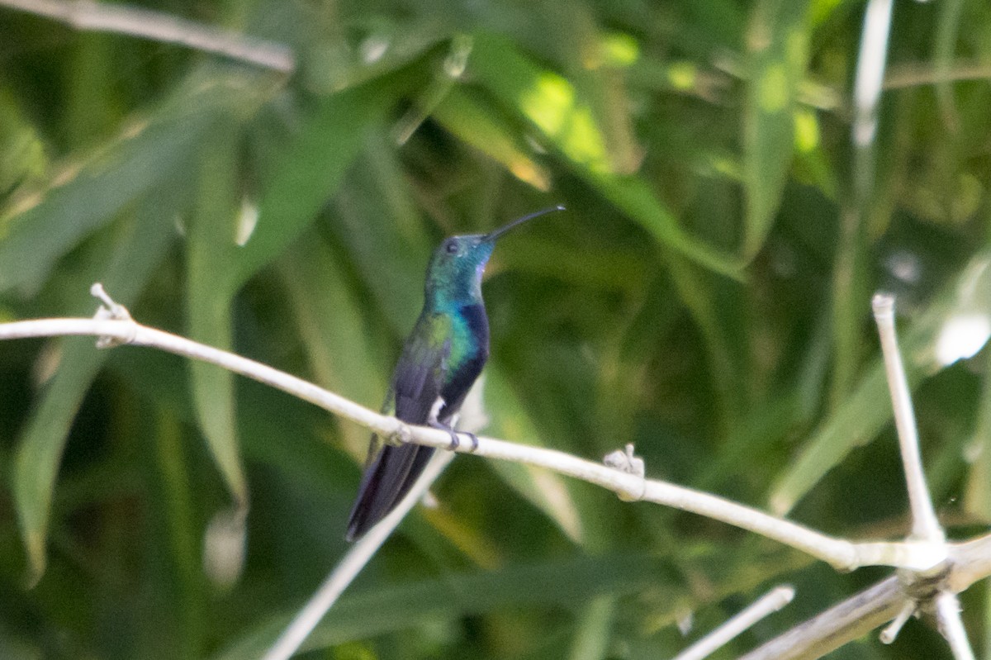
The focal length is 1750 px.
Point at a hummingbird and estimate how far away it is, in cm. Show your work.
Location: (432, 372)
Endpoints: (357, 538), (521, 217)
Apparent size = sqrt((521 - 357)^2 + (538 - 217)^2) = 360 px
Actual size: about 10.2 cm
Distance from the camera = focal length * actual size / apparent size = 1750 * 10.2 / 360 = 49.6 cm
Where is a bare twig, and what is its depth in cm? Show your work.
Location: (905, 426)
Endpoints: (879, 293), (931, 541)
Apparent size = sqrt((931 - 879)^2 + (541 - 293)^2) = 253 px
Actual size: about 6.1 cm
Distance from the camera = focal length * actual size / apparent size = 1750 * 6.1 / 253 = 42.2 cm
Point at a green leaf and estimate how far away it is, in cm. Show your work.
Location: (465, 599)
Endpoints: (215, 658), (659, 563)
Apparent size = sqrt((659 - 215)^2 + (658 - 563)^2) = 454 px
Actual size: about 15.7 cm
Distance from the camera = focal length * actual size / apparent size = 1750 * 15.7 / 454 = 60.5 cm
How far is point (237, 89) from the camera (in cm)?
61.2
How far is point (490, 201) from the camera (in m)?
0.673
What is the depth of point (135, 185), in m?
0.585
